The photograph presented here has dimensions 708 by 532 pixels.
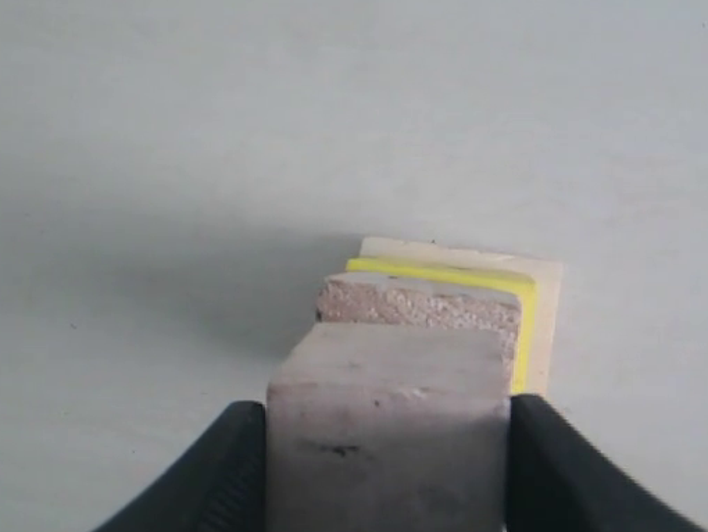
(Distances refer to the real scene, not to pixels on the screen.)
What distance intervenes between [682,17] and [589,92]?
53 mm

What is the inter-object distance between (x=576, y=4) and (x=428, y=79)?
8.0cm

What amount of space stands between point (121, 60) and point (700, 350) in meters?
0.343

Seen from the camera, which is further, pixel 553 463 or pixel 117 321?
pixel 117 321

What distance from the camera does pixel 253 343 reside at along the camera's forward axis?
379 mm

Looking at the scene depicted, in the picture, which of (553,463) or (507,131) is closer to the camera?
(553,463)

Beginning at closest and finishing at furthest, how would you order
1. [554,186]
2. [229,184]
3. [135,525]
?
[135,525] < [554,186] < [229,184]

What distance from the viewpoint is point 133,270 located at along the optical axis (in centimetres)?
39.7

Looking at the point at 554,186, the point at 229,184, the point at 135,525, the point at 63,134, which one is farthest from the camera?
the point at 63,134

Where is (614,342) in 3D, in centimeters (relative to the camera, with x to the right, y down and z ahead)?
(12.7, 3.7, 33.2)

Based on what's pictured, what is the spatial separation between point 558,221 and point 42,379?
0.308 m

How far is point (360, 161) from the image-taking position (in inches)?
14.24

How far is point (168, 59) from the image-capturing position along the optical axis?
388 mm

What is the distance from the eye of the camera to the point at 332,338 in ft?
0.437

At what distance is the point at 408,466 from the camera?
3.52 inches

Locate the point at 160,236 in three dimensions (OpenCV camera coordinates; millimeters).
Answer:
(-109, -17, 392)

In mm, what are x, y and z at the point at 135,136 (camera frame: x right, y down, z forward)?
(-124, -73, 394)

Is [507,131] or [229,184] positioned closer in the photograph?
[507,131]

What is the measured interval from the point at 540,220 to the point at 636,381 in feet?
0.297

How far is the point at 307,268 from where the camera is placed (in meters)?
0.370

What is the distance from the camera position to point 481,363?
12.0 cm

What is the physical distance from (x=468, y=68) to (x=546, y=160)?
61 millimetres

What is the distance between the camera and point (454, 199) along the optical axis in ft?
1.147
